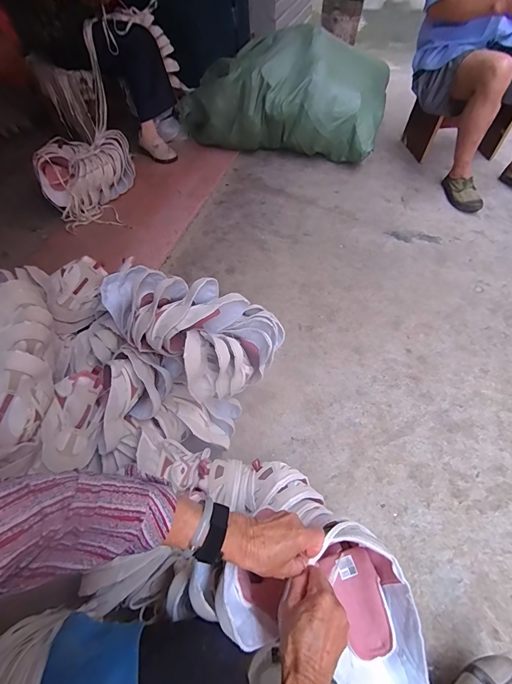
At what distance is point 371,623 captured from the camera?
1.490 feet

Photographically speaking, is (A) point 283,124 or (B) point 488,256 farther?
(A) point 283,124

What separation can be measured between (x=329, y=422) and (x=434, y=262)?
0.769 meters

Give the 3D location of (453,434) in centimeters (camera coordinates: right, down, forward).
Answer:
(51.9, 24.1, 86.4)

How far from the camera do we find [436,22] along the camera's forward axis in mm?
1257

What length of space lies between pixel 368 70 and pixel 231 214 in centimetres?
84.0

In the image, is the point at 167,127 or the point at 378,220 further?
the point at 167,127

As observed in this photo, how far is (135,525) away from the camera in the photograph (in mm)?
346

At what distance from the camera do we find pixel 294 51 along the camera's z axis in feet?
4.574

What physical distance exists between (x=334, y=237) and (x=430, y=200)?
0.515 metres

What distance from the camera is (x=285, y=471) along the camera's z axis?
25.88 inches

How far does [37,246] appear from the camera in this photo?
53.16 inches

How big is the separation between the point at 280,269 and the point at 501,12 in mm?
1141

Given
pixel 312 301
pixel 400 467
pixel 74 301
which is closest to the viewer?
pixel 400 467

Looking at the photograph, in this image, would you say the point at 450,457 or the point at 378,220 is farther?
the point at 378,220

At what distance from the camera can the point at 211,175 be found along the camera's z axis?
1.509 m

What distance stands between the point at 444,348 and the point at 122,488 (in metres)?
0.990

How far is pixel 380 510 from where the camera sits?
29.82 inches

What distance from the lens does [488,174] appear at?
1.565 metres

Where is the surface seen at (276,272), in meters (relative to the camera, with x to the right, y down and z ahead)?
(0.071, -0.248, 1.174)

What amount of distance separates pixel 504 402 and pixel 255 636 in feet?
2.890

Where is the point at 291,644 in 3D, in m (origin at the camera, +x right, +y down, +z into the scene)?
(0.038, 0.325, 0.355)

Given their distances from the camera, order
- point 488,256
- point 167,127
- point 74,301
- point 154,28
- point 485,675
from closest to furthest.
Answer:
point 485,675 → point 74,301 → point 488,256 → point 154,28 → point 167,127
